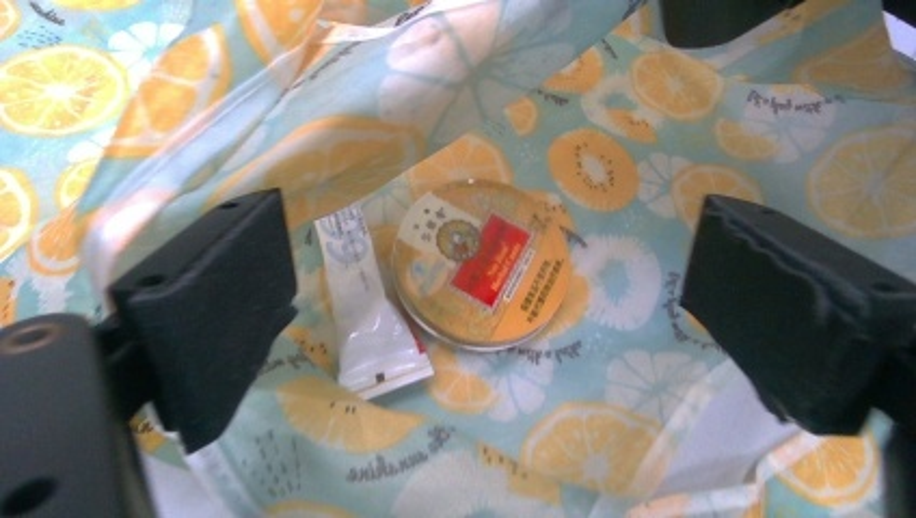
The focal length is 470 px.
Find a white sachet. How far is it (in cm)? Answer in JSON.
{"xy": [370, 309], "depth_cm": 17.9}
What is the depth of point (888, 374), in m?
0.062
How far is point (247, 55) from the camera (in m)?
0.120
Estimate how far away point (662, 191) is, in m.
0.239
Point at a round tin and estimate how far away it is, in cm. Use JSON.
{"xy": [482, 264], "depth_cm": 18.2}
